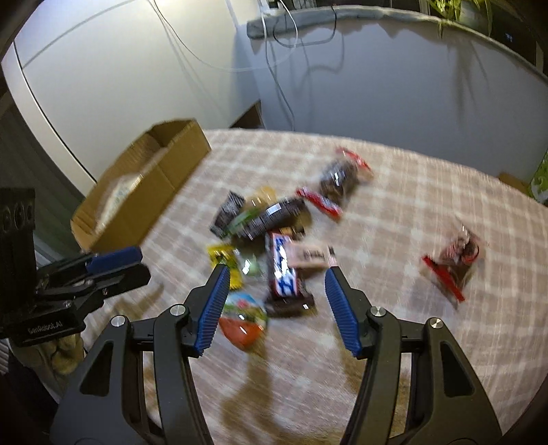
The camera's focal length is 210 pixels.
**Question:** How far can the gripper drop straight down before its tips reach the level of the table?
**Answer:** 53 millimeters.

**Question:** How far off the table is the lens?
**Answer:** 175 millimeters.

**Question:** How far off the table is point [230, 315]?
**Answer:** 21 millimeters.

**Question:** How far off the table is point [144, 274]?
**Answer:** 70 millimeters.

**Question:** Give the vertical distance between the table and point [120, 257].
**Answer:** 67 millimeters.

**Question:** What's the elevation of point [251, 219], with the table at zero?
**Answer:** 26 millimeters.

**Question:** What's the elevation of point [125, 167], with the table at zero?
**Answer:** 37 millimeters.

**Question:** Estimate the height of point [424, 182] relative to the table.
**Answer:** 0 millimeters.

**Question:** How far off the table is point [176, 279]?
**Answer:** 0 millimeters.

